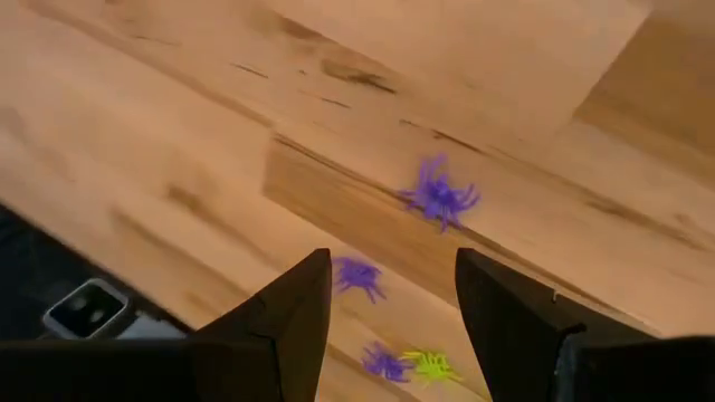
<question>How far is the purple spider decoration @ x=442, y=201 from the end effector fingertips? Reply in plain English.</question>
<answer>approx 1.9 inches</answer>
